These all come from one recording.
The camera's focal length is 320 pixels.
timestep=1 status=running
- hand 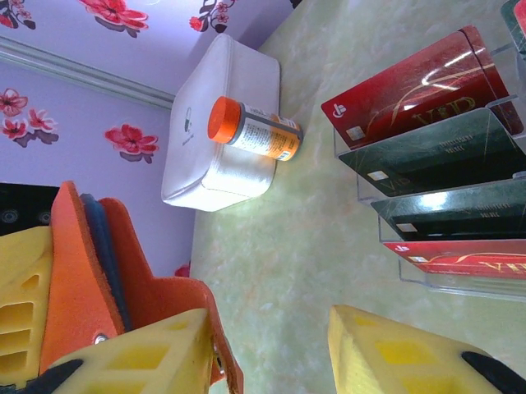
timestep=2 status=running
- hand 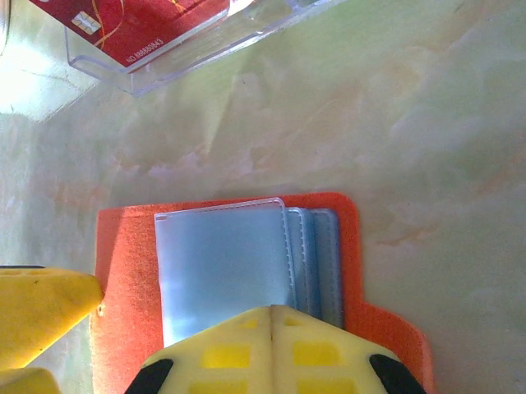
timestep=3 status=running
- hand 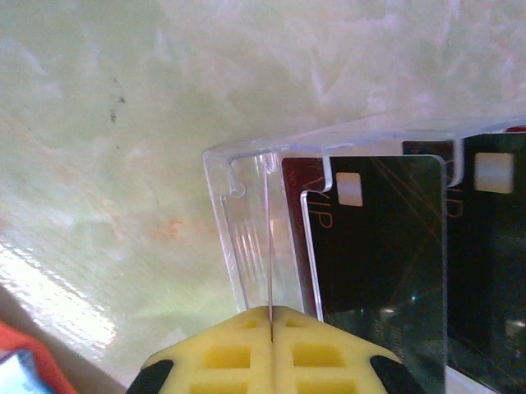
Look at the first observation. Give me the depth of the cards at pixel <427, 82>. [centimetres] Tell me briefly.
Somewhere near 15.1 cm.

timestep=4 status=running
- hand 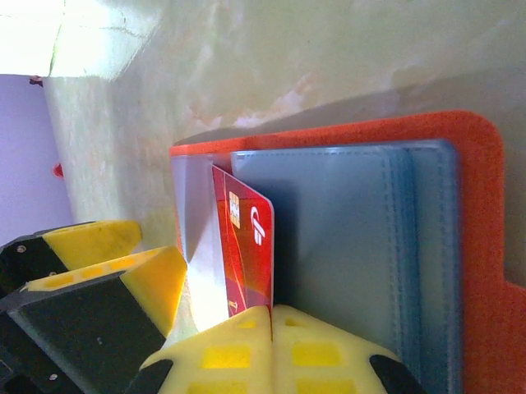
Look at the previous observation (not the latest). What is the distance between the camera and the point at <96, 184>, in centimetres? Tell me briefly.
I'd estimate 12.6 cm.

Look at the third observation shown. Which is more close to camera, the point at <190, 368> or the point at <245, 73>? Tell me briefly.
That would be the point at <190, 368>.

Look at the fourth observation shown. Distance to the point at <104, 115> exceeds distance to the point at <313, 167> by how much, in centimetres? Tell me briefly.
That's about 17.8 cm.

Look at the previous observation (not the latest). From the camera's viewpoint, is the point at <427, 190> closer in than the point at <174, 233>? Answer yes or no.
Yes

